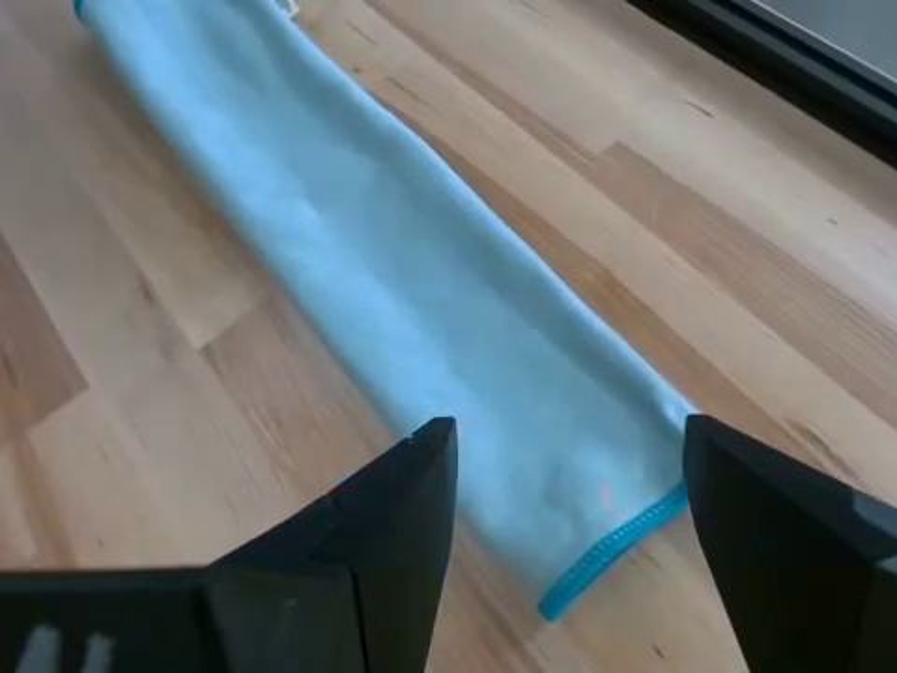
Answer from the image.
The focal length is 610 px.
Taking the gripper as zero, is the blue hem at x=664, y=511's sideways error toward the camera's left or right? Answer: Right
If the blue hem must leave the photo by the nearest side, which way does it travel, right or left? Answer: Right
